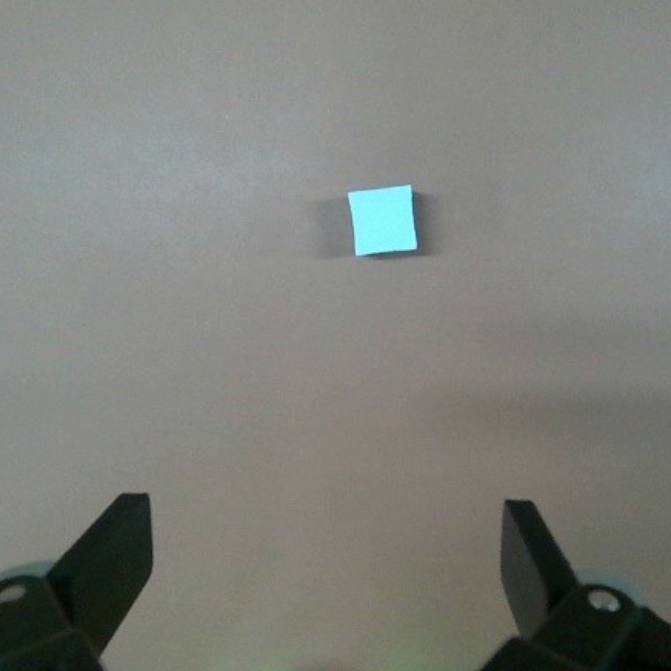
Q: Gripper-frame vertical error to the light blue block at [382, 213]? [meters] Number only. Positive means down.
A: -0.116
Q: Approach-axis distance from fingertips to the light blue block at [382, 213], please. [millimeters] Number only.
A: 411
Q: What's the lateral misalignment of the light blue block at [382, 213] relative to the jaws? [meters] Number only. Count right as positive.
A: 0.026
